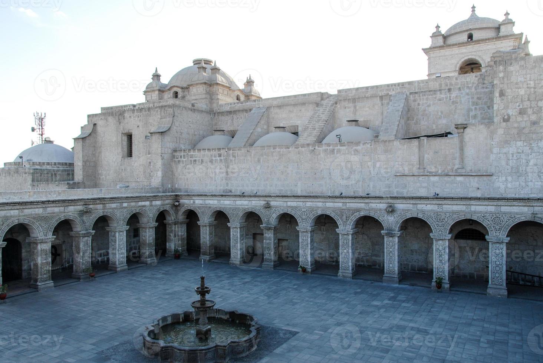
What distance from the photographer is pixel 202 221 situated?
25.4 m

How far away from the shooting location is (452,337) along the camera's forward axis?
13.4 meters

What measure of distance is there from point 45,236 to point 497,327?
63.5 ft

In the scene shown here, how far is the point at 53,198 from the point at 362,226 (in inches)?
637

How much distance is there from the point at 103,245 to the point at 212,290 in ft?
32.6

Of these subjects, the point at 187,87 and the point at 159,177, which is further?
the point at 187,87

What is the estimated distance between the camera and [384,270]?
2166 centimetres

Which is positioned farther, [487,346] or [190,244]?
[190,244]

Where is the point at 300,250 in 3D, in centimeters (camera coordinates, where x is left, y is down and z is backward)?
(-162, 377, -2225)

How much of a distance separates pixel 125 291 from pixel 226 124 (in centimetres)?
1577

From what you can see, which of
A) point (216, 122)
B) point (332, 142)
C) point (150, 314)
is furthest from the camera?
point (216, 122)

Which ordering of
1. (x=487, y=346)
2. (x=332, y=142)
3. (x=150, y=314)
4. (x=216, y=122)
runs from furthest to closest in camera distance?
(x=216, y=122)
(x=332, y=142)
(x=150, y=314)
(x=487, y=346)

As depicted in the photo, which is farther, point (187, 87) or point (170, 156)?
point (187, 87)

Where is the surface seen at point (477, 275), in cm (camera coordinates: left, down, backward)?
(-1035, 473, -2042)

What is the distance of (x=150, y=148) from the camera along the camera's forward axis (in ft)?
89.1

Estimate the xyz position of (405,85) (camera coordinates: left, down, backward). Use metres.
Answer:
(-8.41, -6.06, -25.47)

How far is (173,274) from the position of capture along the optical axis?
22219 mm

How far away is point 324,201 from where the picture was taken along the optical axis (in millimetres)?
21359

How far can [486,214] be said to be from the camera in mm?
17781

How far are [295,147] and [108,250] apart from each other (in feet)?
42.3

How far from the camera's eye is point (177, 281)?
20.7 meters

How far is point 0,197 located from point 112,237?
615 centimetres

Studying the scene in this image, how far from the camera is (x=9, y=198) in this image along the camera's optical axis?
59.9 feet
